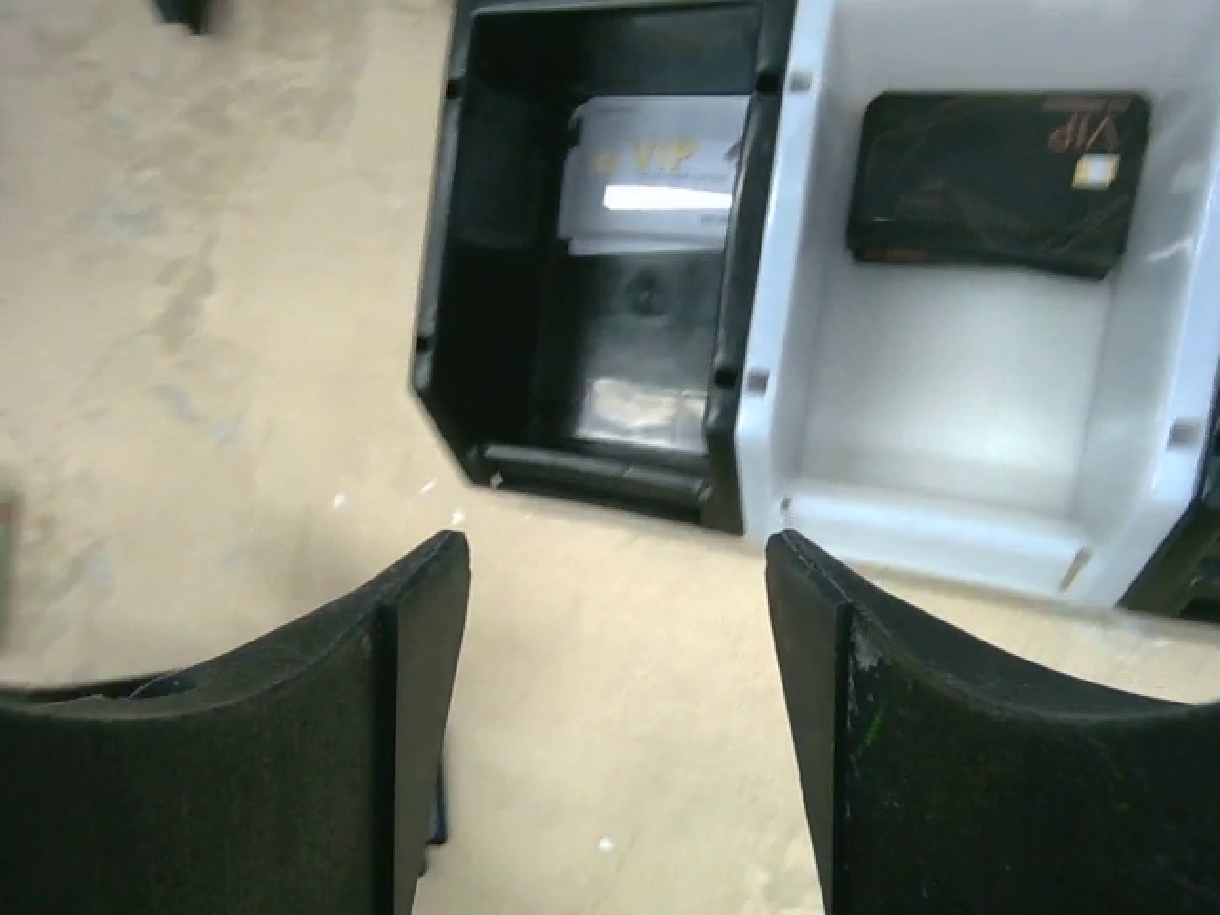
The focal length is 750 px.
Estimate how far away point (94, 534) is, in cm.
46.5
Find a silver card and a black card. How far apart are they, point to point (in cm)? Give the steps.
Silver card: pixel (654, 168), depth ≈ 31.3 cm
Black card: pixel (1001, 182), depth ≈ 25.1 cm
Difference across the image ≈ 11.9 cm
Depth difference = 31.3 - 25.1 = 6.2 cm
Straight-line distance = √(difference across the image² + depth difference²) = √(11.9² + 6.2²) = 13.4 cm
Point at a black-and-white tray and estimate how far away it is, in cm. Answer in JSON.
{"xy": [753, 382], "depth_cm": 22.7}
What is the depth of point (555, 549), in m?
0.341
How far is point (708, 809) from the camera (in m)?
0.318
